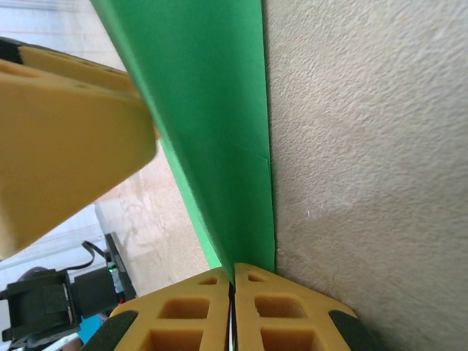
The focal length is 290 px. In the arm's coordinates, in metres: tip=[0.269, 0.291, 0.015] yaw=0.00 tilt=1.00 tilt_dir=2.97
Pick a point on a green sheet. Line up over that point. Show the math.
Green sheet: at (191, 54)
Spot straight below the gripper: (253, 269)
Error right in the image ≈ -0.002 m
Error up in the image ≈ 0.067 m
Image right, in the arm's axes = (cos(yaw), sin(yaw)) = (cos(0.00), sin(0.00)) = (1.000, 0.000)
Image up, in the arm's axes = (-sin(yaw), cos(yaw)) = (0.000, 1.000)
Move = error right × image right + error up × image up = -0.002 × (1.000, 0.000) + 0.067 × (0.000, 1.000) = (-0.002, 0.067) m
Goal = tip + move = (0.269, 0.291) + (-0.002, 0.067) = (0.267, 0.358) m
Distance to move = √((-0.002)² + 0.067²) = 0.067 m
Already lined up (within 0.02 m)? 0.067 ≥ 0.02, so no
